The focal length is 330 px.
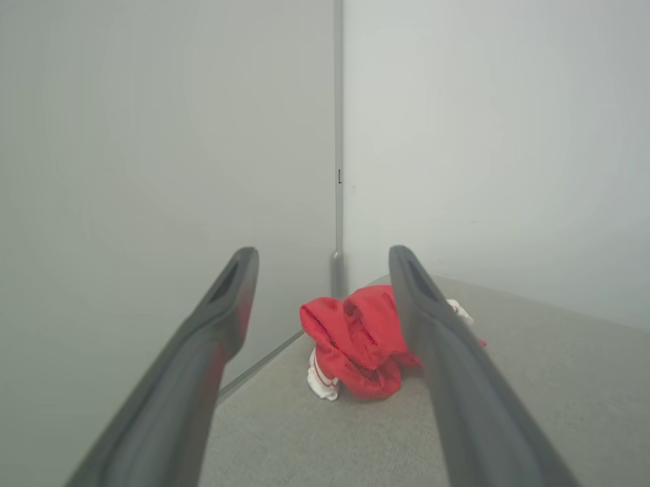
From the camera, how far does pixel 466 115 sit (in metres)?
0.636

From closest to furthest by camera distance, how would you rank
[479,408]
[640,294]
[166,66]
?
[479,408], [166,66], [640,294]

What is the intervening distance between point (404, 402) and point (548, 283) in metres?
0.517

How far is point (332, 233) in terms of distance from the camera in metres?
0.894

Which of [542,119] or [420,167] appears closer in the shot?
[542,119]

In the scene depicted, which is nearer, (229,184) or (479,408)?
(479,408)

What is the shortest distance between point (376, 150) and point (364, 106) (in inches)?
4.16

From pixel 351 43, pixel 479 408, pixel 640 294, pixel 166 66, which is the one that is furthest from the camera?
pixel 351 43

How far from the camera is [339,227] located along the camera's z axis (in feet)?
3.034

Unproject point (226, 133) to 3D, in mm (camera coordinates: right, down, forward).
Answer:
(-165, -185, 554)

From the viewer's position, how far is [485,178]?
65.2cm

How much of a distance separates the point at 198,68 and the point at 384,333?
0.457m

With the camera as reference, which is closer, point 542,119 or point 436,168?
point 542,119

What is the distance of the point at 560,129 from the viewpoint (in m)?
0.548

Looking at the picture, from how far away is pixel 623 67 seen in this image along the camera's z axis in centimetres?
46.8

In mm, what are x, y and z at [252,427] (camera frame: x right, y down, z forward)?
(-63, 160, 290)

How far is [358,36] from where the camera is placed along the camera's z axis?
718 mm

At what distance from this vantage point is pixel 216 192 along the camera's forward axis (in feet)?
1.849

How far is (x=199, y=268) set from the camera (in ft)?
1.854

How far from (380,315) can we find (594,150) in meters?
0.502

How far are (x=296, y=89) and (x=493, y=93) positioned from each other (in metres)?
0.382

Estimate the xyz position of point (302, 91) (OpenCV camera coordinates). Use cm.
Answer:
(-4.7, -31.9, 68.4)

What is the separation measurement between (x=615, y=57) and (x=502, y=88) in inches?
6.63
